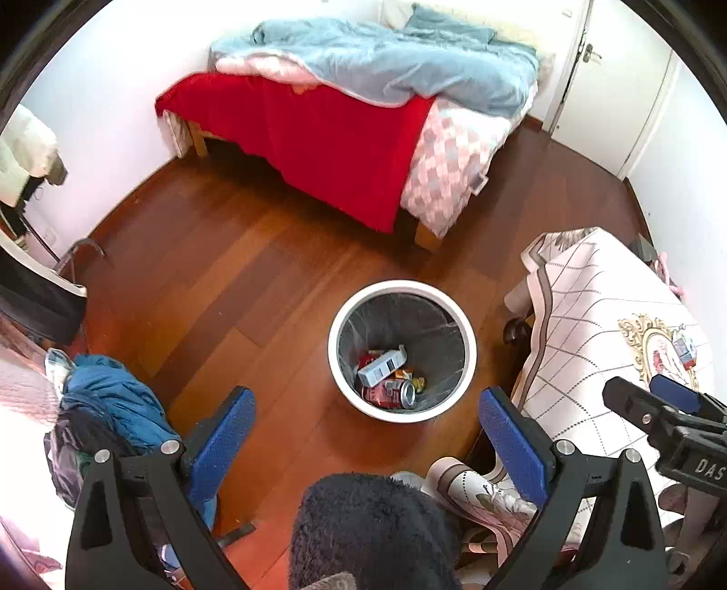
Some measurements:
[request] Estimate depth: the spot at column 593, row 216.
[reply] 1.17 m.
[request] Compare the spot at column 478, row 304 with the spot at column 395, row 180: which one is closer to the camera?
[reply] The spot at column 395, row 180.
[request] How far apart, point to point, are the spot at column 395, row 180 and the spot at column 166, row 275?
[reply] 0.86 m.
